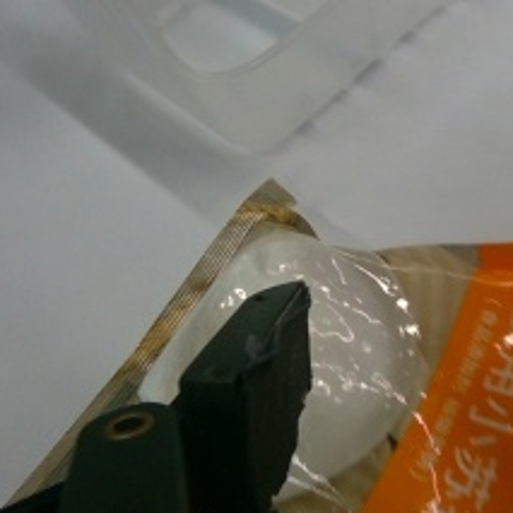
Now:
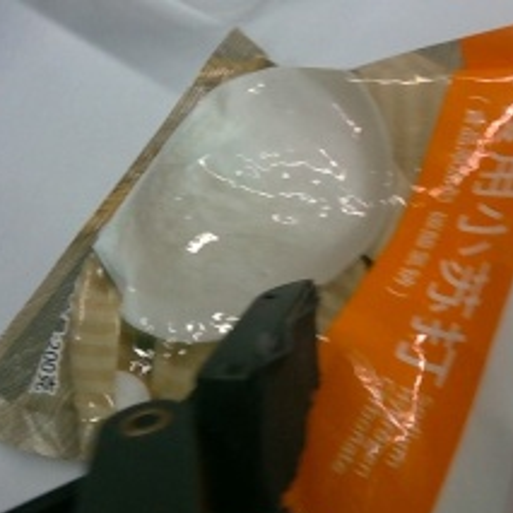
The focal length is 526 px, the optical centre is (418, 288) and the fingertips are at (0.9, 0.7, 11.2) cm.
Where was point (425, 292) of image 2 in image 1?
[442, 477]
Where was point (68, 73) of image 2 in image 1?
[103, 186]
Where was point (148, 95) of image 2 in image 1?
[182, 219]
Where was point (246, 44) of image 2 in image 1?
[280, 192]
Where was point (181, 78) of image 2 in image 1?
[216, 211]
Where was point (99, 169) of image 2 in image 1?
[138, 296]
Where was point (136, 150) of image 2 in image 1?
[177, 284]
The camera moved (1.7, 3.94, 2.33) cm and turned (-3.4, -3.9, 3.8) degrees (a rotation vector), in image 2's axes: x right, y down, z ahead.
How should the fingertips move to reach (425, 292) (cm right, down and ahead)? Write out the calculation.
In image 1: (442, 477)
Lens distortion: small
With the camera's turn undone = (442, 477) rotated by (3.4, 3.9, -3.8) degrees = (489, 440)
Shift in y = 440 - 292 = 148 px
Pixels from centre = 440 - 288 = 152 px
Depth = (focal length · move down - pixels from centre · move ahead) / shift = (526 · 3.94 - 152 · 2.33) / 148 = (2072.44 - 354.16) / 148 = 1718.28 / 148 = 11.6 cm
Right of the camera = (x - centre x) · depth / focal length = (425 - 418) · 11.6 / 526 = 0.2 cm
Down from the camera = (y - centre y) · depth / focal length = (292 - 288) · 11.6 / 526 = 0.1 cm
Offset = (right, down, depth) - fingertips = (0.2, 0.1, 11.6) - (0.9, 0.7, 11.2) = (-0.7, -0.6, 0.4) cm
Is that point where the fingertips would close? maybe
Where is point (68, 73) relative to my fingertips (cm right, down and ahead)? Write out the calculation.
In image 1: (103, 186)
Lens distortion: small
With the camera's turn undone = (103, 186) rotated by (3.4, 3.9, -3.8) degrees = (140, 177)
Shift in y = 177 - 73 = 104 px
Pixels from centre = 177 - 288 = -111 px
Depth = (focal length · move down - pixels from centre · move ahead) / shift = (526 · 3.94 - (-111) · 2.33) / 104 = (2072.44 - (-258.63)) / 104 = 2331.07 / 104 = 22.4 cm
Right of the camera ≈ -15.1 cm
Down from the camera ≈ -9.3 cm
Offset = (right, down, depth) - fingertips = (-15.1, -9.3, 22.4) - (0.9, 0.7, 11.2) = (-16.0, -10.0, 11.2) cm
Is that point where the fingertips would close? no
